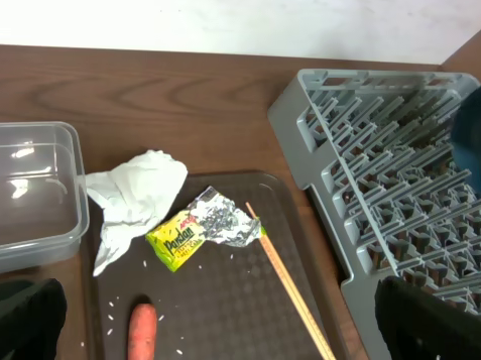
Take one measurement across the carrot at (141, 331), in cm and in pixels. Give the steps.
Real size ≈ 2.8 cm
Edges: (129, 331), (156, 333)
Size in pixels = √((156 - 129)² + (333 - 331)²) = 27 px
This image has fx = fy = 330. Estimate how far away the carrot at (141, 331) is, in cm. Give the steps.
Distance from the camera = focal length × real size / size in pixels = 330 × 2.8 / 27 = 34.2 cm
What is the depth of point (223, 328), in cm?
39.2
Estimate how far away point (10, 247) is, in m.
0.279
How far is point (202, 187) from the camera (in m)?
0.474
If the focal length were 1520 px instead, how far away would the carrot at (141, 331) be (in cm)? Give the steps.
Distance from the camera = focal length × real size / size in pixels = 1520 × 2.8 / 27 = 157.6 cm
